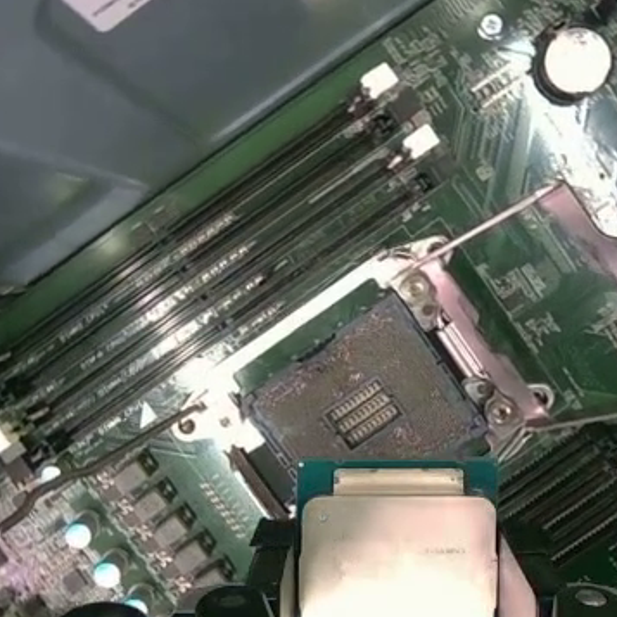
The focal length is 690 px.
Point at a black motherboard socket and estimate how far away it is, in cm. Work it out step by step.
Position in the image: (363, 400)
Opposite edges: (291, 467), (439, 362)
Apparent size = √((439 - 291)² + (467 - 362)²) = 181 px
Real size ≈ 5.6 cm
Depth = focal length × real size / apparent size = 690 × 5.6 / 181 = 21.3 cm
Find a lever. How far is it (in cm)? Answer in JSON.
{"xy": [489, 225], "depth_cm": 21.2}
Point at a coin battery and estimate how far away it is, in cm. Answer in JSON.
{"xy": [576, 59], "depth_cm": 20.4}
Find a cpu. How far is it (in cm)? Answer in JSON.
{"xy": [398, 578], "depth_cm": 14.4}
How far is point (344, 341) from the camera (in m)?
0.210
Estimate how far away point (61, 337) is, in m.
0.211
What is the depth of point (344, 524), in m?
0.144
